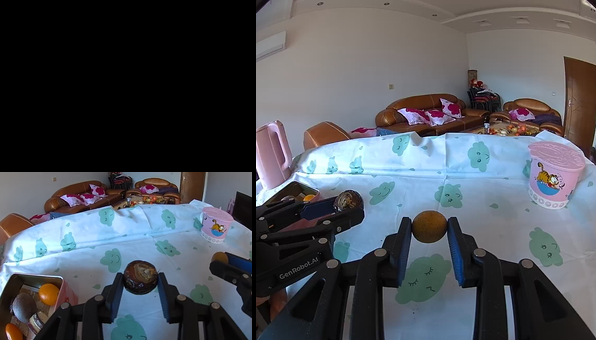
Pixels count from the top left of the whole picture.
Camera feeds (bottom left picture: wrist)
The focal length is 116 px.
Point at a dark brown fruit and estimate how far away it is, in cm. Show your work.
Location: (140, 279)
Opposite edges: (139, 295), (141, 260)
Size in pixels = √((141 − 139)² + (295 − 260)²) = 35 px
Real size ≈ 3.5 cm
Depth = focal length × real size ÷ size in pixels = 116 × 3.5 ÷ 35 = 11.6 cm
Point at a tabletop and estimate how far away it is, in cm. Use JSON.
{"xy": [181, 238], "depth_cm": 30.3}
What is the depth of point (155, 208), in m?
0.33
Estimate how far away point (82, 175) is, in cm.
240.9
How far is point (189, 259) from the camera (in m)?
0.23
